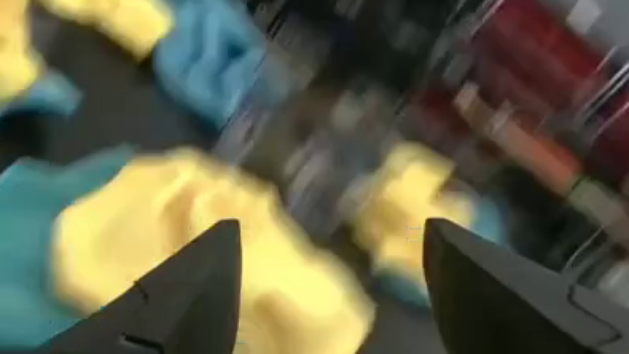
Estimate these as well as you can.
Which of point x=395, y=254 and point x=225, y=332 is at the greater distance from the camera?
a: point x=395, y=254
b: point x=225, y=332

a

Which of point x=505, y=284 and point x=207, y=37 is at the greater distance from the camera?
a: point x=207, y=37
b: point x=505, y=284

a

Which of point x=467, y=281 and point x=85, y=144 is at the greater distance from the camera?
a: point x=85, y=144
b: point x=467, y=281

a

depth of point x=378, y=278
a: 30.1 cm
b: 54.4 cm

b

